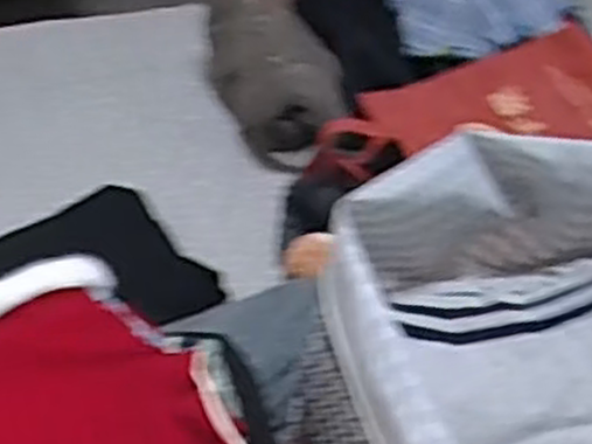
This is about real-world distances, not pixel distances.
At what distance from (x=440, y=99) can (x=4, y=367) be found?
957mm

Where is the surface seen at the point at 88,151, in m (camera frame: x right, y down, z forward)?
(-0.364, -0.123, 1.652)

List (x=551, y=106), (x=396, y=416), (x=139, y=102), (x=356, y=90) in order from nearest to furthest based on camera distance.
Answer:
(x=396, y=416)
(x=551, y=106)
(x=356, y=90)
(x=139, y=102)

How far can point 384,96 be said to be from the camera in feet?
4.995

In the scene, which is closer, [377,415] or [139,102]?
[377,415]

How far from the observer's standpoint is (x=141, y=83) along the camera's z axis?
1.780m

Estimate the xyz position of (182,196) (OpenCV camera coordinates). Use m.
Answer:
(-0.184, -0.040, 1.525)

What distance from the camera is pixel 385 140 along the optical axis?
134.2 centimetres

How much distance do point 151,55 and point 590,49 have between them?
2.691 feet

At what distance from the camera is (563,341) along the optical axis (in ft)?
2.505

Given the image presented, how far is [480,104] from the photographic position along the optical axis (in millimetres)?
1429

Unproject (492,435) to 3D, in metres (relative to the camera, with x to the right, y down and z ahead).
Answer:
(0.151, 0.164, 0.711)

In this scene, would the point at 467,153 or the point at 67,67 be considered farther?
the point at 67,67

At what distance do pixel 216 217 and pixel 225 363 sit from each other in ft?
2.415

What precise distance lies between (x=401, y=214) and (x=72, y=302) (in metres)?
0.261

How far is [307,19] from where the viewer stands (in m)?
1.709

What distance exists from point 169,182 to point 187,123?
0.705 ft

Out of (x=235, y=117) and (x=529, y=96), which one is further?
(x=235, y=117)

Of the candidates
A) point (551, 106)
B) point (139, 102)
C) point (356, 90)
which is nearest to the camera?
point (551, 106)

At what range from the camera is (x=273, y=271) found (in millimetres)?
1423

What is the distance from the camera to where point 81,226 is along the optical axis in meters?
1.412

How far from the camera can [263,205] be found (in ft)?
5.003

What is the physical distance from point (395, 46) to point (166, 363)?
1.097 meters
